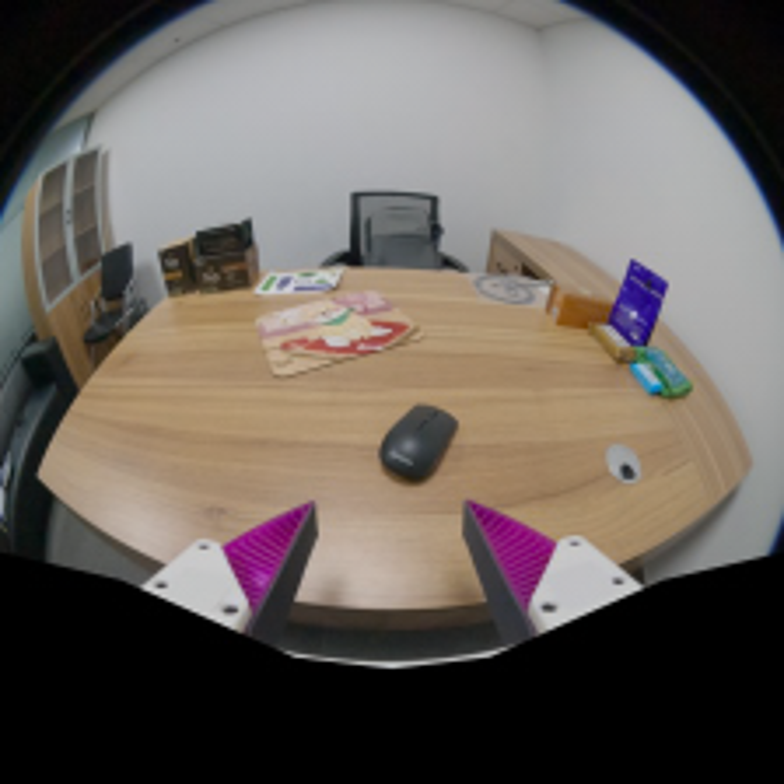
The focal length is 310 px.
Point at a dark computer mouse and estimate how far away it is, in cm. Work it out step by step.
Pixel: (414, 446)
Edge pixels: (394, 428), (440, 454)
Size in the image = √((440 - 394)² + (454 - 428)²) = 53 px
Actual size ≈ 5.5 cm
Depth = focal length × actual size / size in the image = 310 × 5.5 / 53 = 32.2 cm
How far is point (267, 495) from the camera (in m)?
0.283
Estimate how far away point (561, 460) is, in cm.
32.8
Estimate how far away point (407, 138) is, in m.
1.279
